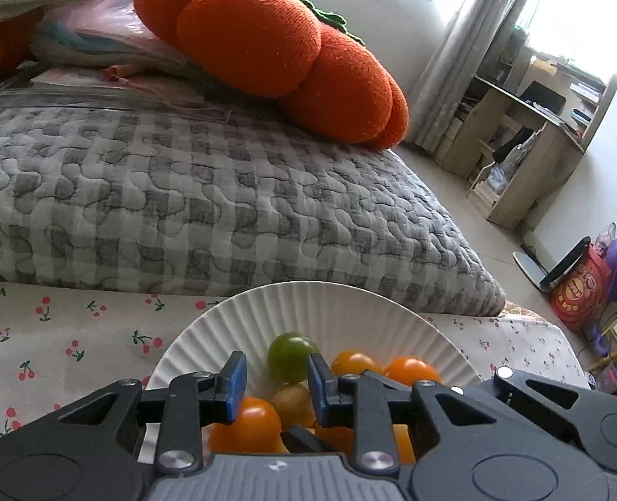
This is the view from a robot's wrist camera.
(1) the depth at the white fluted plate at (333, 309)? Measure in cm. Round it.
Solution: 21 cm
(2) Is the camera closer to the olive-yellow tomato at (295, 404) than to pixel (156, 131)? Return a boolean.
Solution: True
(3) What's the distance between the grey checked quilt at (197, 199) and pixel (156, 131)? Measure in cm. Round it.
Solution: 9 cm
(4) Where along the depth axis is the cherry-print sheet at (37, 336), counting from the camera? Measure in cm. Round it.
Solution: 15 cm
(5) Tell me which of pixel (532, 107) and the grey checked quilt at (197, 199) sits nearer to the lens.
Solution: The grey checked quilt at (197, 199)
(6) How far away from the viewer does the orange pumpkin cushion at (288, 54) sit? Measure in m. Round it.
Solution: 0.25 m
